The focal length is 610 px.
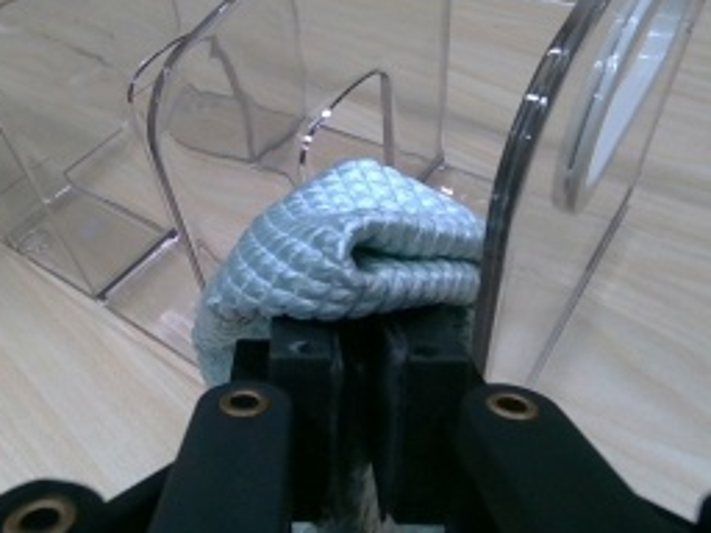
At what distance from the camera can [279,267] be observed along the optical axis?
3.37 inches

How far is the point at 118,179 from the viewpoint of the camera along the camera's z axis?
301mm

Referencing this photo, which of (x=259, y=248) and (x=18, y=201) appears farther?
(x=18, y=201)

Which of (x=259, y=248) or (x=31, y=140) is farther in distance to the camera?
(x=31, y=140)

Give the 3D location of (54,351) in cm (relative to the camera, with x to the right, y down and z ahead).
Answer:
(-12.2, 3.4, 23.1)

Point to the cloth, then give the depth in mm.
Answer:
[348,248], 84 mm

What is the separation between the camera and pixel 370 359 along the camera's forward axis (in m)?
0.088

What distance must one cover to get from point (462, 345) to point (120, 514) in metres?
0.045

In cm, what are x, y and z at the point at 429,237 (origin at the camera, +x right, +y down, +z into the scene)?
(1.1, -0.4, 9.1)

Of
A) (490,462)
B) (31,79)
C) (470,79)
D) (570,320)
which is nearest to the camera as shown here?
(490,462)

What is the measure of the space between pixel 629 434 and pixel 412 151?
0.513 feet

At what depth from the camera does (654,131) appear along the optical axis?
0.874ft

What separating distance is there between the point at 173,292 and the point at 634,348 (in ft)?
0.568

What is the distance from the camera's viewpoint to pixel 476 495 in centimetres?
6.7

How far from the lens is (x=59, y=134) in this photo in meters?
0.333

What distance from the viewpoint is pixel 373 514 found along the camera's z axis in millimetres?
89

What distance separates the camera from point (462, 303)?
96 mm

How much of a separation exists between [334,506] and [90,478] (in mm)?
146
